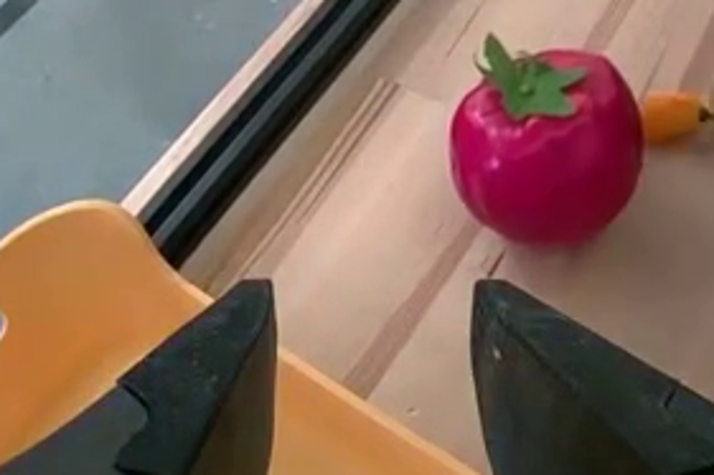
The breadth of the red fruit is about 63 millimeters.
